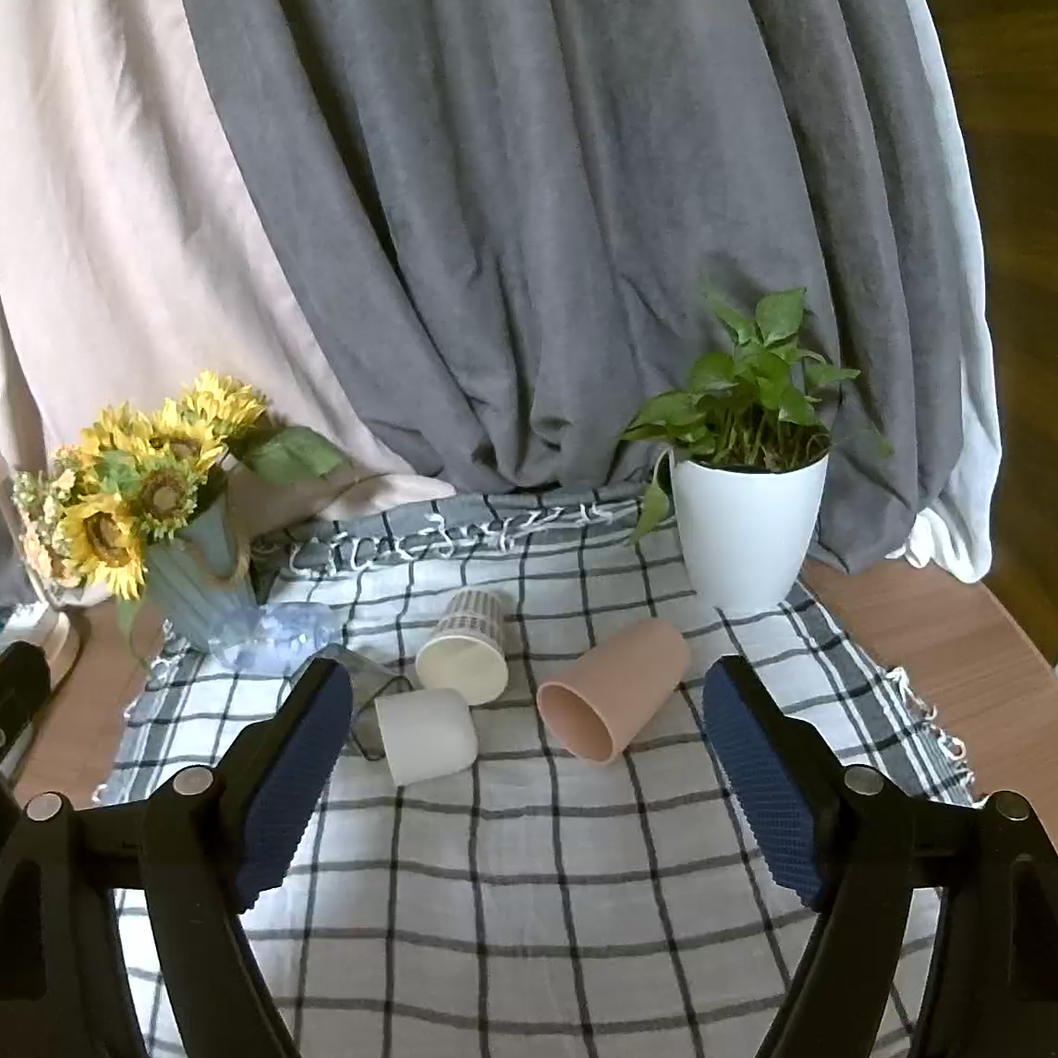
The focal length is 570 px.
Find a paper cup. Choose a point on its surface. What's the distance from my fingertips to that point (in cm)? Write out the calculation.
Where the fingertips would meet: pixel (531, 671), depth ~ 12.9 cm
Paper cup: pixel (464, 657), depth ~ 43.6 cm
Forward = object depth - fingertip depth = 43.6 - 12.9 = 30.7 cm
Right of the fingertips ~ -5.0 cm
Down from the fingertips ~ 7.5 cm
Distance = sqrt(forward**2 + right**2 + down**2) = sqrt(30.7**2 + (-5.0)**2 + 7.5**2) = 32.0 cm
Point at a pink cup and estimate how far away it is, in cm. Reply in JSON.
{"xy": [608, 695], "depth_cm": 36.1}
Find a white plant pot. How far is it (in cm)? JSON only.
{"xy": [747, 528], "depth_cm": 43.5}
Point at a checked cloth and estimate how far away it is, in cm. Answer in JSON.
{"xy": [530, 916], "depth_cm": 29.3}
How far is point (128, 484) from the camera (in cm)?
39.6
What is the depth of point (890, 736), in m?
0.34
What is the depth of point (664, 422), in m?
0.45
